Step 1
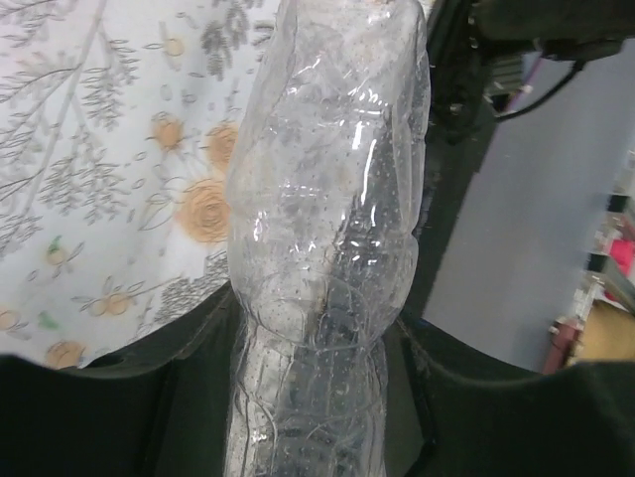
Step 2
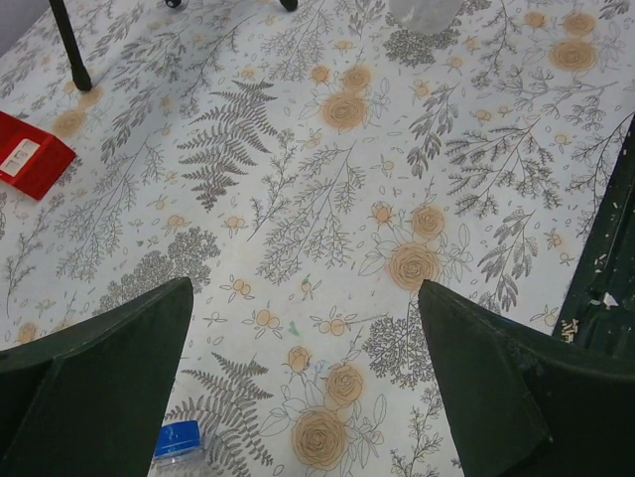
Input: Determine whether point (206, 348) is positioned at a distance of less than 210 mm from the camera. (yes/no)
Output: no
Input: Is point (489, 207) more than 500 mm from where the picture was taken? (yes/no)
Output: no
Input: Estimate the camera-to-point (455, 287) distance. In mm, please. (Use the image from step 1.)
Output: 425
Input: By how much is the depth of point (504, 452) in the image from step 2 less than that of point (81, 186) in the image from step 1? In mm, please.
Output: 121
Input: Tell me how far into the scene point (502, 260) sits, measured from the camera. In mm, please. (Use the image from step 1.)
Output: 476
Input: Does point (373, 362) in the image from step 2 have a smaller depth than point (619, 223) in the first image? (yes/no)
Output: yes
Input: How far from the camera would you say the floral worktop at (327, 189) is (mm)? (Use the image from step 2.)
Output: 351
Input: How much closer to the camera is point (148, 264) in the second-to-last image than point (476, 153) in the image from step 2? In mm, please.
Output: 107
